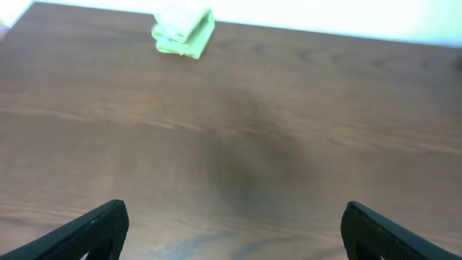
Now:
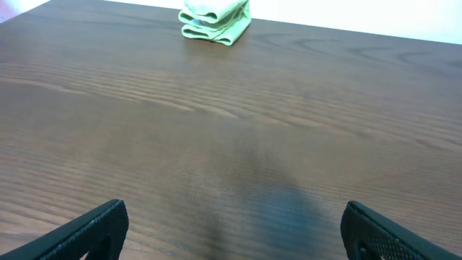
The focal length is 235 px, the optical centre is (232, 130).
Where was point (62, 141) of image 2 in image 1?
[87, 162]
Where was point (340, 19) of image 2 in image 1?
[292, 18]
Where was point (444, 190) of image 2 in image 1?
[335, 173]
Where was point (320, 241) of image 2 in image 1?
[257, 213]
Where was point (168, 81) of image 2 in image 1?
[152, 102]
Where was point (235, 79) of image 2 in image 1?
[204, 94]
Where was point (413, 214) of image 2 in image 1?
[312, 191]
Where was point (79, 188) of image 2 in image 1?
[110, 195]
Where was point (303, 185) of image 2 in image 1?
[249, 179]
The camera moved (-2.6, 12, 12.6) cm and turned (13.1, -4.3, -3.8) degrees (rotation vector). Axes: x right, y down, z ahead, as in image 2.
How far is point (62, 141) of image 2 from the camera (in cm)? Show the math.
Match in image 1: (87, 162)
Lens distortion: small
With the camera's turn undone = (87, 162) rotated by (-13.1, 4.3, 3.8) degrees = (100, 207)
Shift in y = 207 − 141 = 66 px
Pixels from centre = 207 − 130 = 77 px
Depth = (focal length × move down − pixels from centre × move ahead) / shift = (235 × 12 − 77 × 12.6) / 66 = (2820 − 970.2) / 66 = 1849.8 / 66 = 28.0 cm
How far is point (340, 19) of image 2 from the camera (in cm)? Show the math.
Match in image 1: (292, 18)
Lens distortion: small
With the camera's turn undone = (292, 18) rotated by (-13.1, 4.3, 3.8) degrees = (311, 81)
Shift in y = 81 − 19 = 62 px
Pixels from centre = 81 − 130 = -49 px
Depth = (focal length × move down − pixels from centre × move ahead) / shift = (235 × 12 − (-49) × 12.6) / 62 = (2820 − (-617.4)) / 62 = 3437.4 / 62 = 55.4 cm
